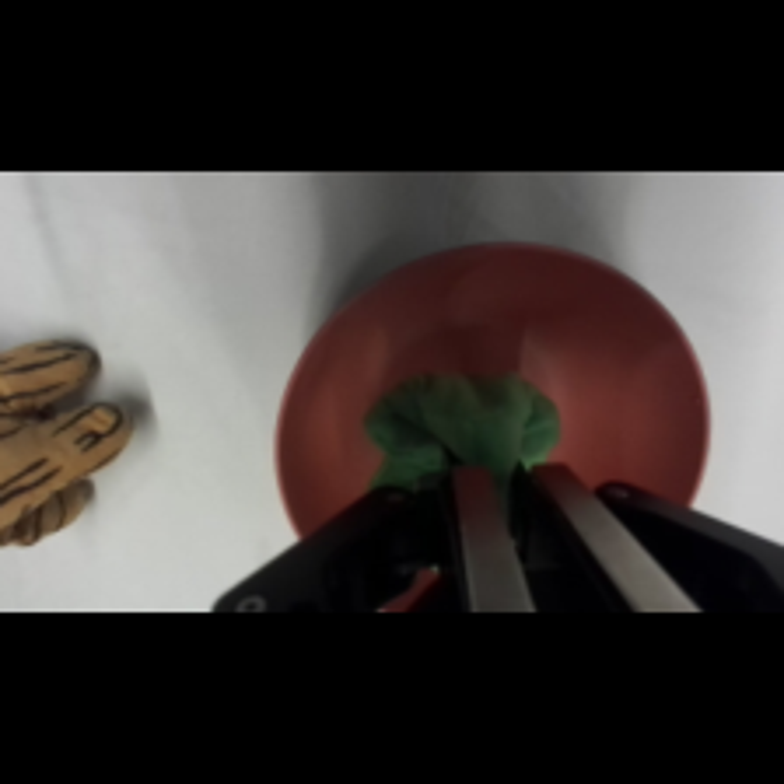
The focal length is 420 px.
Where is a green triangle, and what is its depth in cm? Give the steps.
Pixel: (460, 421)
Opposite edges: (370, 436), (558, 420)
Size in the image = √((558 − 370)² + (436 − 420)²) = 189 px
Physical size ≈ 6.7 cm
Distance from the camera = focal length × physical size ÷ size in the image = 420 × 6.7 ÷ 189 = 14.9 cm
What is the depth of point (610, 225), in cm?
19.9
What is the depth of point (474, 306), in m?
0.204
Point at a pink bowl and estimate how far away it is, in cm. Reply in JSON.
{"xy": [596, 334], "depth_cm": 19.1}
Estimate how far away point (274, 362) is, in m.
0.220
